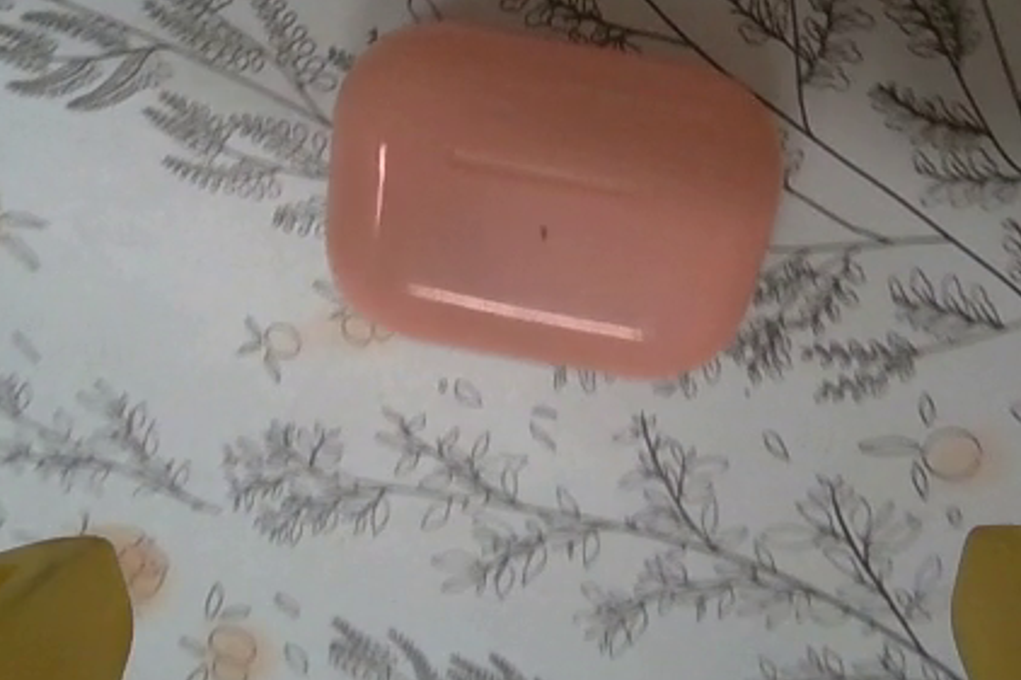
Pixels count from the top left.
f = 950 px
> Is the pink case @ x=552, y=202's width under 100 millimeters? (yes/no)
Yes.
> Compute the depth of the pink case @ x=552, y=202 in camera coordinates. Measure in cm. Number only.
11.8
